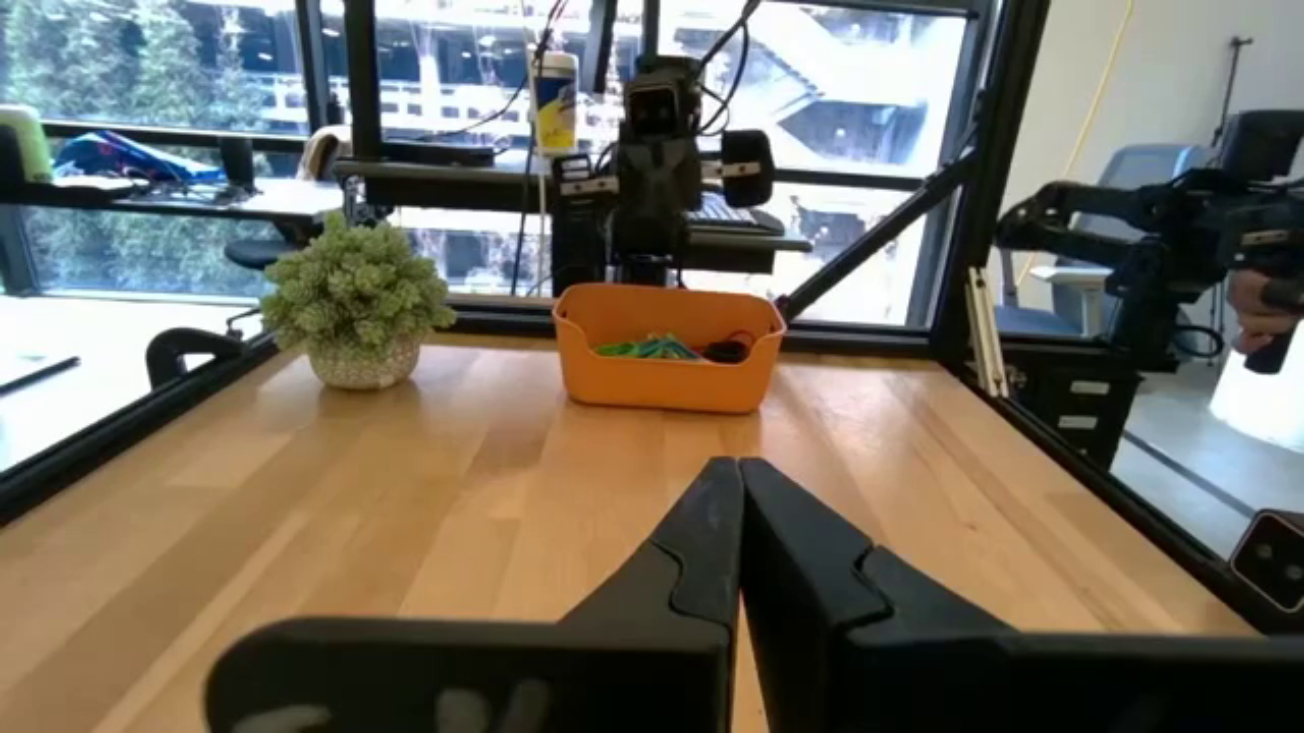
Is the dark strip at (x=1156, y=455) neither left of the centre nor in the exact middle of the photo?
Yes.
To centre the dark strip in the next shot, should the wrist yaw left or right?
Right.
